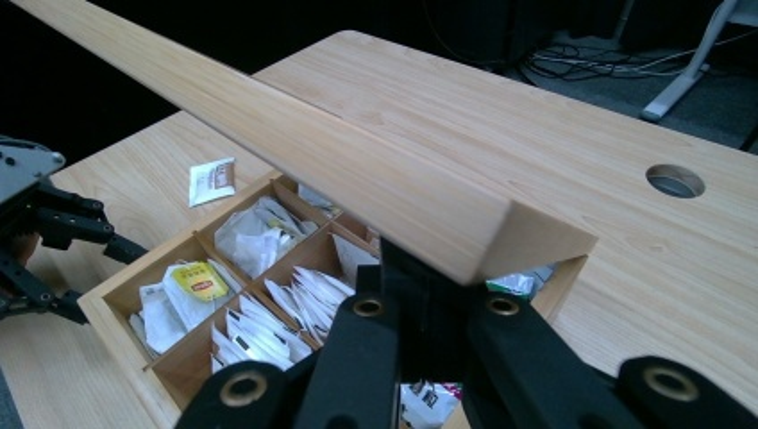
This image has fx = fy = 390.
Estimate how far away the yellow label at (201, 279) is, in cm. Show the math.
Actual size ~ 2.4 cm
Endpoints: (189, 292), (213, 268)
Size in pixels = sqrt((213 - 189)**2 + (292 - 268)**2) = 34 px
Distance from the camera = focal length * actual size / size in pixels = 390 * 2.4 / 34 = 27.5 cm
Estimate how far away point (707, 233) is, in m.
0.33
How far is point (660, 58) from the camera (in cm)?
185.5
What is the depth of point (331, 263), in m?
0.28
